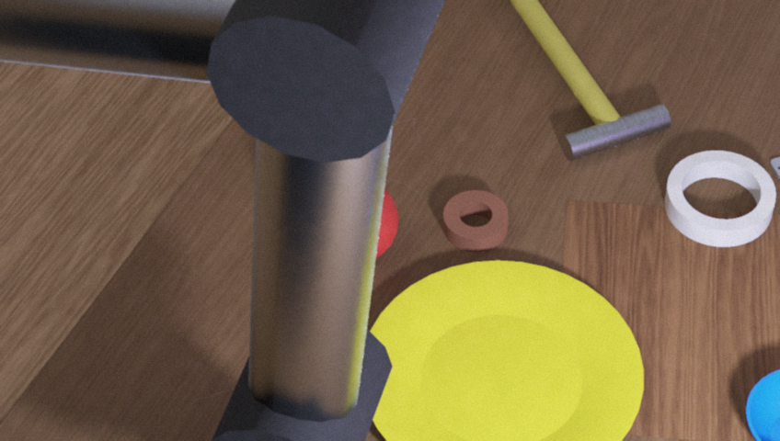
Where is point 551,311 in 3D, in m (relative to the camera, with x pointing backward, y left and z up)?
(-1.506, -0.149, -0.084)

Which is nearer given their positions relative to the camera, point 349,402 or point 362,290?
point 362,290

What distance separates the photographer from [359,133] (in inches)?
35.47

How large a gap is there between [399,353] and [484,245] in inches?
5.96

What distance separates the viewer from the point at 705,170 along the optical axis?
1611 mm

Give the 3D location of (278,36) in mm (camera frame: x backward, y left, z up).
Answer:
(-862, 59, 97)

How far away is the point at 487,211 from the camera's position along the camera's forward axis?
158.7cm

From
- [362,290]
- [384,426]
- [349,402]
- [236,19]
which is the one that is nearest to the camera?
[236,19]

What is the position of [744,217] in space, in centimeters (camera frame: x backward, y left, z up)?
(-155.5, -33.8, 0.3)

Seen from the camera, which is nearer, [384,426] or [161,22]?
[161,22]

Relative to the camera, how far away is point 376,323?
1.490 metres

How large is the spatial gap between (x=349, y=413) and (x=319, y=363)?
3.75 inches

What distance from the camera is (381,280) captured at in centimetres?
154.7

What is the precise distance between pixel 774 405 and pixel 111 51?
74.1 centimetres

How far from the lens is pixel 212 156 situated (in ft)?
5.439

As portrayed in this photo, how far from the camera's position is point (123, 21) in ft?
3.051

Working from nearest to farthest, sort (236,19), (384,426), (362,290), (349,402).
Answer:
(236,19) < (362,290) < (349,402) < (384,426)

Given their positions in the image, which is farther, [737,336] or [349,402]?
[737,336]

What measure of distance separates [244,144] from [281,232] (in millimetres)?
658

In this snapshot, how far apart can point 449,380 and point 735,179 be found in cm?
37.4

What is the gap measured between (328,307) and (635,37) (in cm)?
79.0

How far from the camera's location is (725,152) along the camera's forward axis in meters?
1.610

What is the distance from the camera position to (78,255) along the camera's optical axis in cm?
261.6
